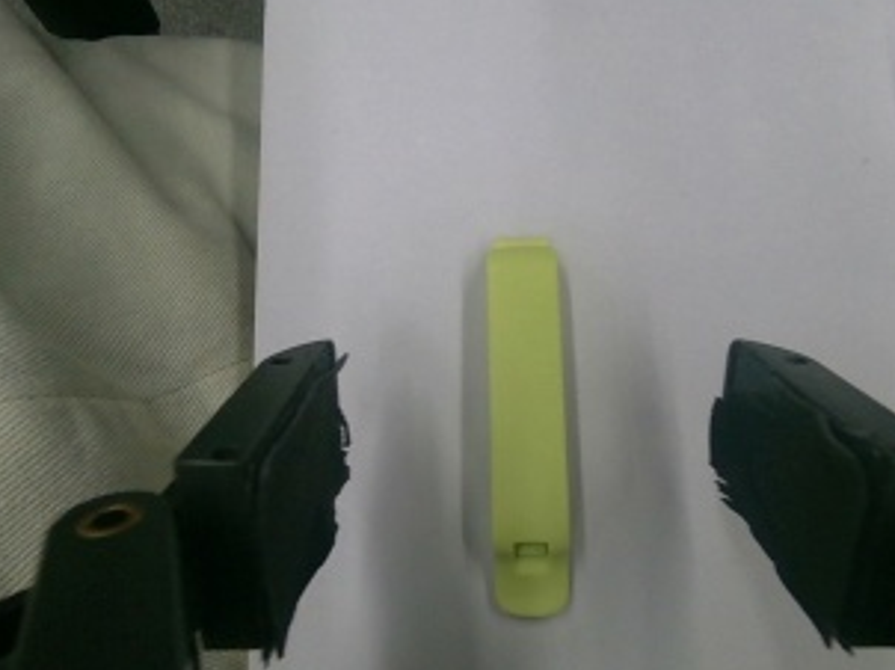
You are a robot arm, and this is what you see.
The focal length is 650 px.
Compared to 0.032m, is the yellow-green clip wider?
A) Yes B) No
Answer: B
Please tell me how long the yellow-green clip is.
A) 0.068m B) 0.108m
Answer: A
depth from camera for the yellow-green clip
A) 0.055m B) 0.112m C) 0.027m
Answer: B
